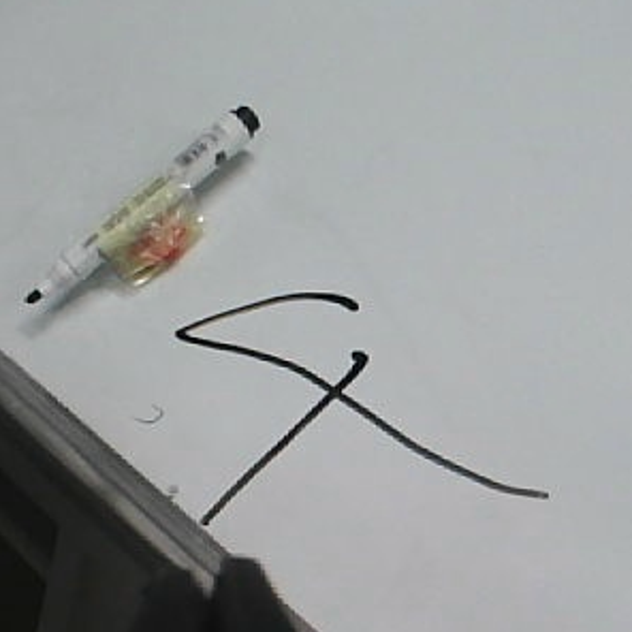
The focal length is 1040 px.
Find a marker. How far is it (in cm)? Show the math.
Pixel: (152, 227)
Edge pixels: (131, 196), (181, 255)
Span in pixels = sqrt((181 - 131)**2 + (255 - 196)**2) = 77 px
Real span ~ 3.4 cm
Distance from the camera = focal length * real span / span in pixels = 1040 * 3.4 / 77 = 45.9 cm
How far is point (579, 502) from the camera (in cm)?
35.9
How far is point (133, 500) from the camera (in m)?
0.41
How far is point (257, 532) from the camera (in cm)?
39.3
